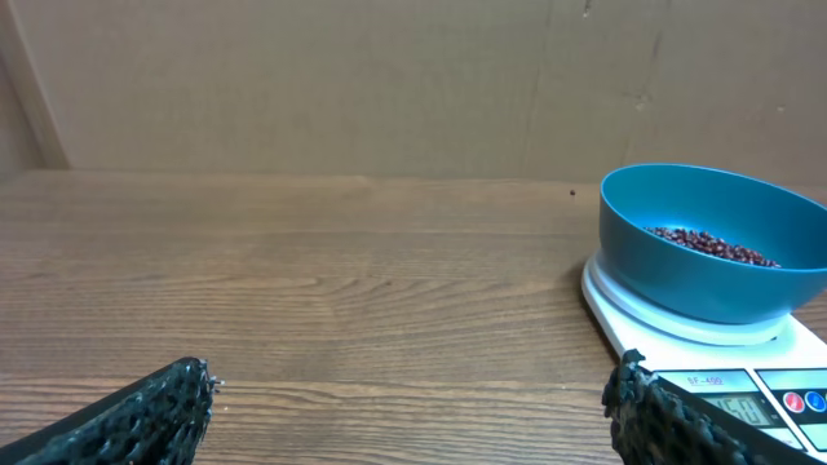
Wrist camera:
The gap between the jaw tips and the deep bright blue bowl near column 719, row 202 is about 40.7 centimetres.
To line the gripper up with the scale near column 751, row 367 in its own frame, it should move 23.5 centimetres right and 13.9 centimetres down.
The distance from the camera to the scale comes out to 28.9 centimetres.
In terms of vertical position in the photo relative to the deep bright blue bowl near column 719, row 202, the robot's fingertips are further down.
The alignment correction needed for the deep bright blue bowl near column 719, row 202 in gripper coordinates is 28.0 centimetres right and 7.0 centimetres down.
